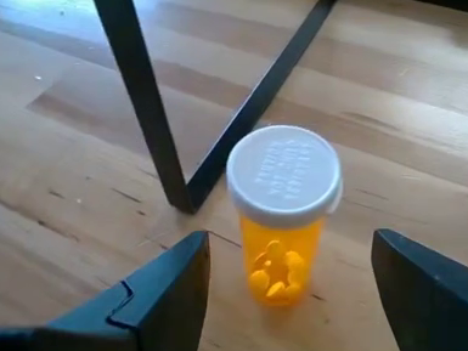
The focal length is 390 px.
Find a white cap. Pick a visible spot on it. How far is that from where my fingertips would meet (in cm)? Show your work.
Where the fingertips would meet: at (298, 244), depth ≈ 10.9 cm
White cap: at (282, 221), depth ≈ 8.5 cm
Forward = object depth − fingertip depth = 8.5 − 10.9 = -2.4 cm
Right of the fingertips ≈ -0.6 cm
Down from the fingertips ≈ -0.9 cm
Total distance = √(forward² + right² + down²) = √((-2.4)² + (-0.6)² + (-0.9)²) = 2.6 cm
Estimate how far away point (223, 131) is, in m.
0.179
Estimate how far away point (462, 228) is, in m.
0.151
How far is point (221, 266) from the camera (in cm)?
14.2
